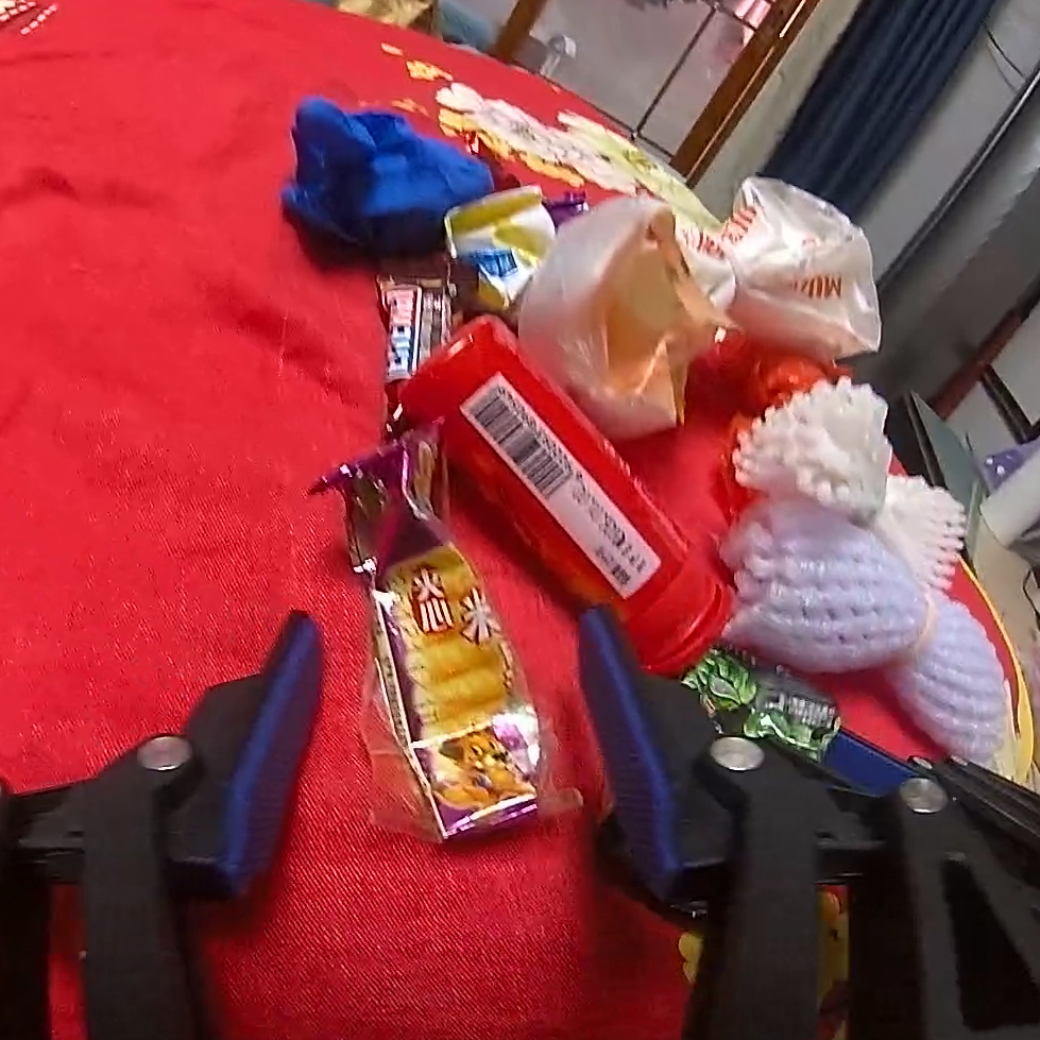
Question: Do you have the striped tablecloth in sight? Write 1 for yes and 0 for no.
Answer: 0

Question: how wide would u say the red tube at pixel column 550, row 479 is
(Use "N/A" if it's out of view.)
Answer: 2.9 cm.

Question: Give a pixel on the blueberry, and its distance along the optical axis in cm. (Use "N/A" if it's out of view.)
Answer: N/A

